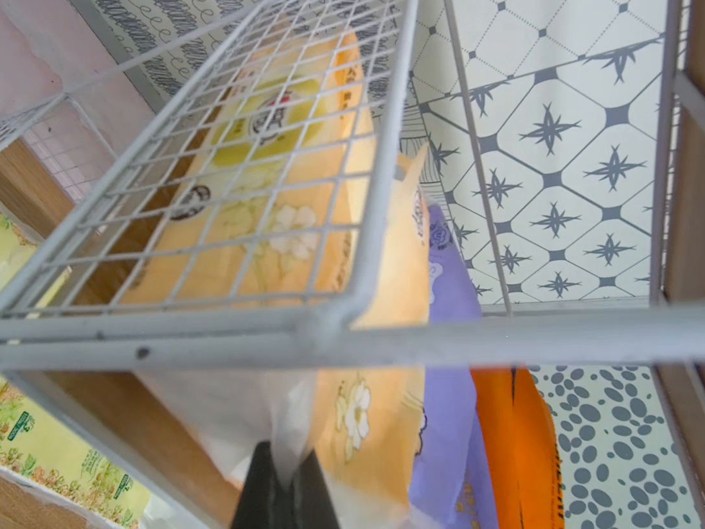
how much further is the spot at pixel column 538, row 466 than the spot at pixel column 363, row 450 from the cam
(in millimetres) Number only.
124
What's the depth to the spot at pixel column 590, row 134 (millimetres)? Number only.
469
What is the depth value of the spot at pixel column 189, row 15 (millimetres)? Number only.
387
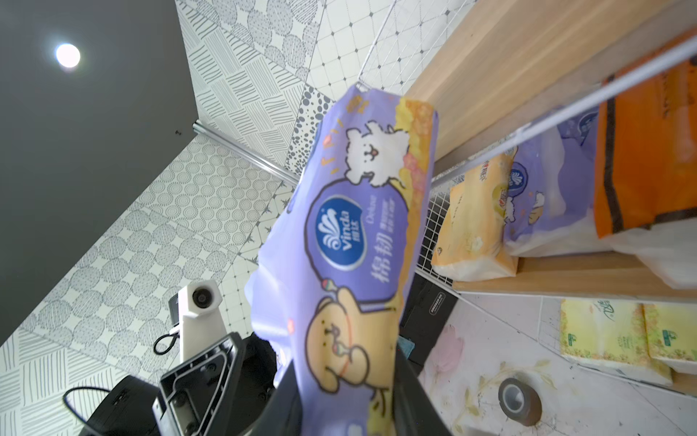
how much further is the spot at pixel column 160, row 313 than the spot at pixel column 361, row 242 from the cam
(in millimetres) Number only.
600
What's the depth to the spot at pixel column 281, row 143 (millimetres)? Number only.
828
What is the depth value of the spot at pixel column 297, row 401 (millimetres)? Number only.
65
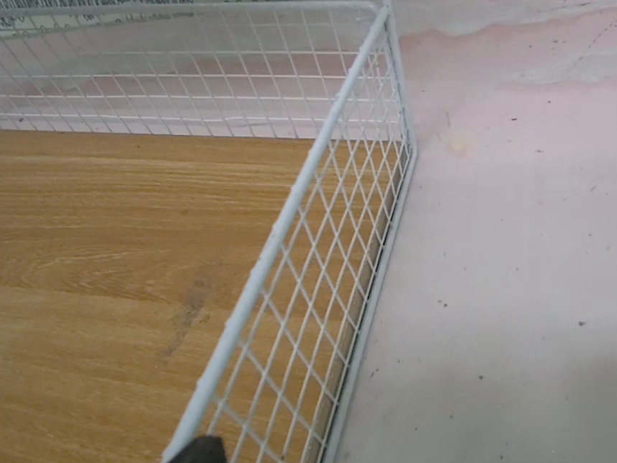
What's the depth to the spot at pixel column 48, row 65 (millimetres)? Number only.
431
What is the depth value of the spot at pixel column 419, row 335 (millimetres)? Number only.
193
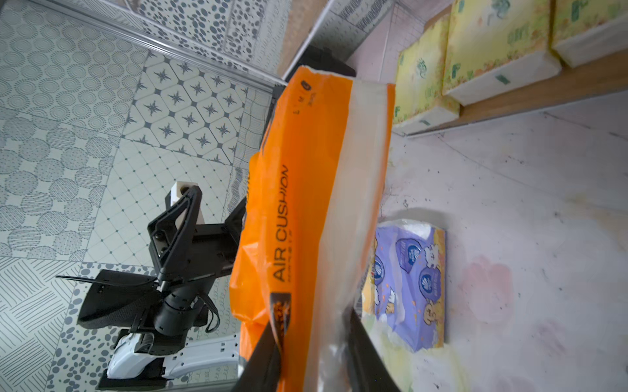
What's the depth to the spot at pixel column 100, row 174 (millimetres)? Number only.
656
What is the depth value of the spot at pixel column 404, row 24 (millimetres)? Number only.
463
